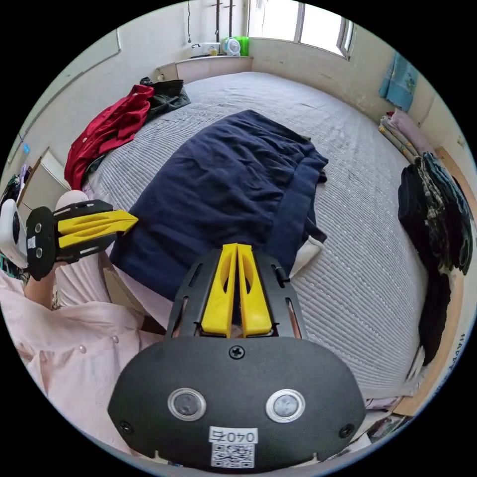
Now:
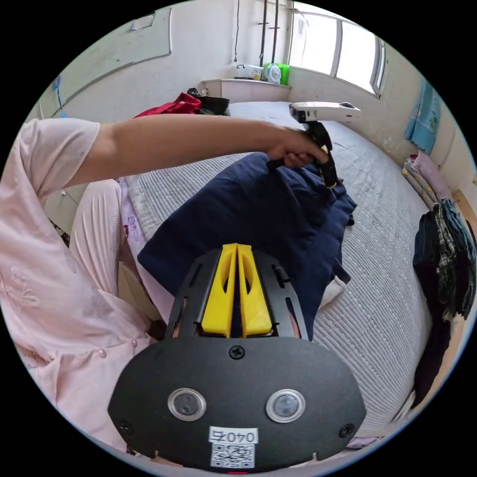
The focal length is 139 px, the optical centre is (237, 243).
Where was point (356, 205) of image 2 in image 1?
[327, 160]
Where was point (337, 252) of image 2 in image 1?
[309, 210]
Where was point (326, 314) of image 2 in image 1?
[306, 277]
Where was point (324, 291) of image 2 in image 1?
[297, 252]
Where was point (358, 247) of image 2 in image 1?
[334, 203]
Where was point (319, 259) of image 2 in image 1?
[289, 220]
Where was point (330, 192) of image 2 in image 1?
[297, 150]
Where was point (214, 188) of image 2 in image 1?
[170, 169]
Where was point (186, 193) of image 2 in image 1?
[145, 182]
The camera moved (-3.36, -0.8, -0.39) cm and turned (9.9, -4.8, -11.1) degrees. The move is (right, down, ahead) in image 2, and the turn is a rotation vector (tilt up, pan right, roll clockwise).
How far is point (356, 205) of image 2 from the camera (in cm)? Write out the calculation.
In image 1: (327, 160)
Lens distortion: too large to triangulate
Estimated depth ≈ 26.5 cm
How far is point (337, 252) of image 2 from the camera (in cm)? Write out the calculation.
In image 1: (309, 210)
Lens distortion: too large to triangulate
Estimated depth ≈ 20.4 cm
